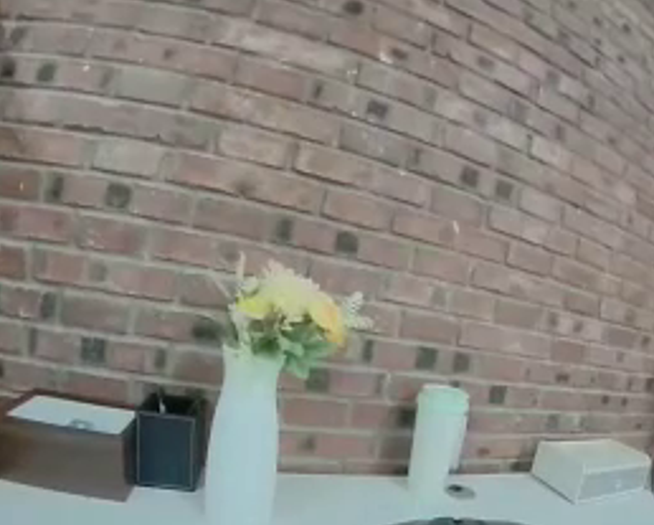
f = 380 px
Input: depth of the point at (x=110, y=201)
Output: 590mm
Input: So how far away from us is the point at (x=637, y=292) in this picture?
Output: 752mm
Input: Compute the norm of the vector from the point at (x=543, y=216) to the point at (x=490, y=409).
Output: 419mm
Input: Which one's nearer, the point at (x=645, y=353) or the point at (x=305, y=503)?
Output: the point at (x=305, y=503)
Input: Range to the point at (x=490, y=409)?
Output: 678mm
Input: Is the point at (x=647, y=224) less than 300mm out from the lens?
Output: nope
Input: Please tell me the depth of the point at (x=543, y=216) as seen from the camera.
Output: 705mm
